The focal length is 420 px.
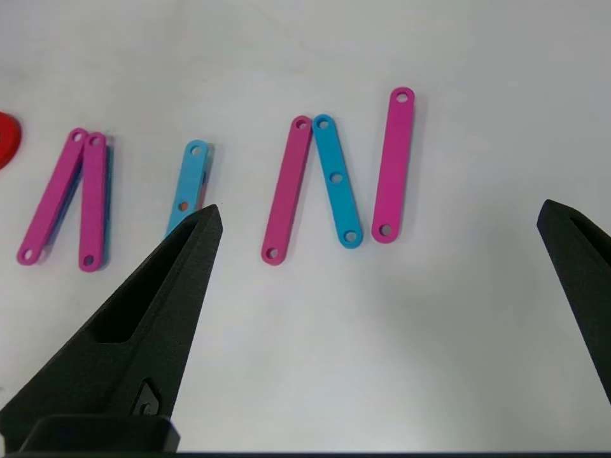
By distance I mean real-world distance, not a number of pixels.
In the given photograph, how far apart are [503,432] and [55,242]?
1.259 feet

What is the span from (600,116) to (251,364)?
1.037 ft

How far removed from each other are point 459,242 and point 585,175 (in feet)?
0.339

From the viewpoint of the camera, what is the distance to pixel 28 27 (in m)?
0.486

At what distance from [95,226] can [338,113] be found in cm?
22.2

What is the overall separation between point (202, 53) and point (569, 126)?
33.1 cm

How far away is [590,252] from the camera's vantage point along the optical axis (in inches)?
3.62

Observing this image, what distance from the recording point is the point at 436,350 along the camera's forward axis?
0.879ft

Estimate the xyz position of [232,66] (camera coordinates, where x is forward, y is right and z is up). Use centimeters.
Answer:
(39.5, -6.7, 15.1)

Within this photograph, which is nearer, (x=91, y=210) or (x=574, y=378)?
(x=574, y=378)

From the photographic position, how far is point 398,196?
0.977ft

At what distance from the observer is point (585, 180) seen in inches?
10.91

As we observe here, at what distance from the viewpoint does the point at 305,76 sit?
0.370 m

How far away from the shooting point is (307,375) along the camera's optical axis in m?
0.286

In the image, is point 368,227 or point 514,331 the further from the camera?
point 368,227

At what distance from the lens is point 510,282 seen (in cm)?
26.9

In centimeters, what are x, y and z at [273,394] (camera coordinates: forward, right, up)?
(28.8, -2.1, -11.5)

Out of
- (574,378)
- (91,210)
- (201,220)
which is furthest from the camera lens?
(91,210)

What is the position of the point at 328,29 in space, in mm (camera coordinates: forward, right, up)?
(380, 22, 182)

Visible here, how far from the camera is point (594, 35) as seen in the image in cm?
31.0

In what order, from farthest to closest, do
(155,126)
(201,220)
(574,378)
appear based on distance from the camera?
1. (155,126)
2. (574,378)
3. (201,220)

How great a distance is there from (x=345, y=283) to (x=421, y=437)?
11.3cm

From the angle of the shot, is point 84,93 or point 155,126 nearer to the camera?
point 155,126
